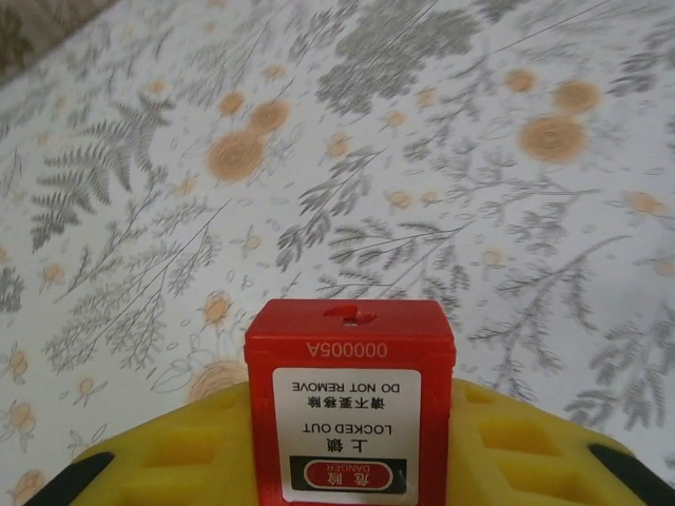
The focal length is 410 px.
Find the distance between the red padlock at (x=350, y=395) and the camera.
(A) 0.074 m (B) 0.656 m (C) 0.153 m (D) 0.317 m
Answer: A
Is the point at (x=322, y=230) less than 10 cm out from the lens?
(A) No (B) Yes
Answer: A
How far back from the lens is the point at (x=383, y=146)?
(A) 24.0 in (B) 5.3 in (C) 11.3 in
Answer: C
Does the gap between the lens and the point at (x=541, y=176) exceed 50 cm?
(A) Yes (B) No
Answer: B
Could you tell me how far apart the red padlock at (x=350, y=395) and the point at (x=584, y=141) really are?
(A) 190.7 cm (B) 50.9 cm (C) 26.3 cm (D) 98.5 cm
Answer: C
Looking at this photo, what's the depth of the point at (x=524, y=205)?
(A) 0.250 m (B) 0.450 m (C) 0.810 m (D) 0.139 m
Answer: A
